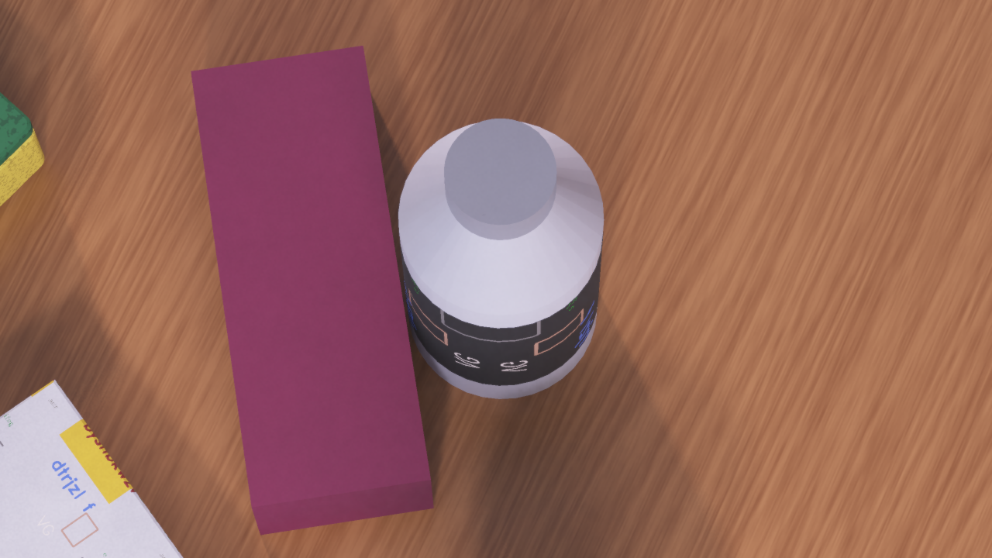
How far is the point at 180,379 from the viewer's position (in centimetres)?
101.9

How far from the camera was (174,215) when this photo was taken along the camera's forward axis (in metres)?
1.035

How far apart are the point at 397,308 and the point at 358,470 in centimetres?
4.9

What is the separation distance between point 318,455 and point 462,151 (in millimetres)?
116

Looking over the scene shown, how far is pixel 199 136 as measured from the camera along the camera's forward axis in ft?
3.420

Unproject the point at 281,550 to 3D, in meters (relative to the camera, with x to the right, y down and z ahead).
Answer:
(-0.063, 0.080, 1.004)

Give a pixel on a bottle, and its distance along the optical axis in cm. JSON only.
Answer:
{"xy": [501, 257], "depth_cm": 92.1}

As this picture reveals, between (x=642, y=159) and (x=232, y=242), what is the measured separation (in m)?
0.132

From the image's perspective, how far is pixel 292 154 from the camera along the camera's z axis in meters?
1.003

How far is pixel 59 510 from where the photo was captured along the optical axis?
0.968 meters

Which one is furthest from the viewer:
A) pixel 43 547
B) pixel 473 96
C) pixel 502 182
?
pixel 473 96

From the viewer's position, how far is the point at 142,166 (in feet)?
3.411

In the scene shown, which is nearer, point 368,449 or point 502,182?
point 502,182

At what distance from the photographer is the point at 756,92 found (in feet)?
3.430

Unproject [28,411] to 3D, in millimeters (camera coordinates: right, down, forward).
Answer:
(-134, 38, 977)

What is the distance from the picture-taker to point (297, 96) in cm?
100.9

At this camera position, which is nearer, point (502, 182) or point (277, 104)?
point (502, 182)

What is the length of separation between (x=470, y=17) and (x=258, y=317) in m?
0.128
